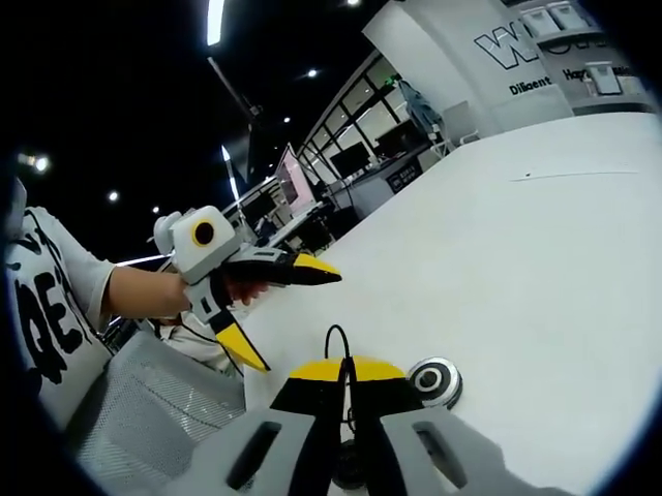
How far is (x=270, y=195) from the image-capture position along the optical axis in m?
3.506

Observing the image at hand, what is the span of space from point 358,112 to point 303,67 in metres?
1.391

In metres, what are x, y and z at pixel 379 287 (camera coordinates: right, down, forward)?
(0.055, 0.049, 0.306)

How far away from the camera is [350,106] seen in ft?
11.637

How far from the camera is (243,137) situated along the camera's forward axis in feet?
1.930

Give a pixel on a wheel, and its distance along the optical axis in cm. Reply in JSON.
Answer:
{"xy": [434, 381], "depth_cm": 11.9}

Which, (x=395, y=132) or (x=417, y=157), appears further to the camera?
(x=395, y=132)

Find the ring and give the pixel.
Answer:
(338, 352)

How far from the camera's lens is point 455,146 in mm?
1886

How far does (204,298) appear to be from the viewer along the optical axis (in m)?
0.184

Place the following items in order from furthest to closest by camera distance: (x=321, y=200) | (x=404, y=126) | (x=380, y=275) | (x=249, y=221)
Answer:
(x=249, y=221) → (x=404, y=126) → (x=321, y=200) → (x=380, y=275)

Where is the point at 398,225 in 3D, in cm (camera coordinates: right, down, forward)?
(12.7, -6.1, 46.6)

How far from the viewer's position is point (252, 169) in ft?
2.762

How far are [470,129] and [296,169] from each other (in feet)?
6.415

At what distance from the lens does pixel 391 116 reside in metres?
3.118

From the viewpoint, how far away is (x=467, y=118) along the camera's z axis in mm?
1597

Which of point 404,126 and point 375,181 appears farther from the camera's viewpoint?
point 404,126

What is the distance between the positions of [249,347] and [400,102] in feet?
12.422

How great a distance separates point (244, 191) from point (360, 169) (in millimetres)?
3220
